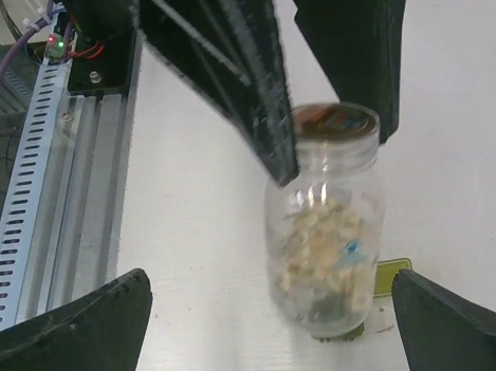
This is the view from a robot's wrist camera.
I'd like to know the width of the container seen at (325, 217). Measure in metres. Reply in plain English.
0.046 m, roughly.
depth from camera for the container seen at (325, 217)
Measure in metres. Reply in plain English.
0.151 m, roughly.
